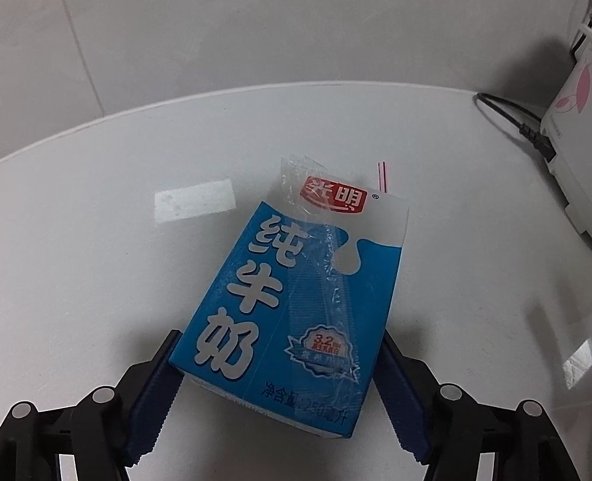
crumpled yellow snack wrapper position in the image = crumpled yellow snack wrapper not found
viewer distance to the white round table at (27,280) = 14.1 centimetres
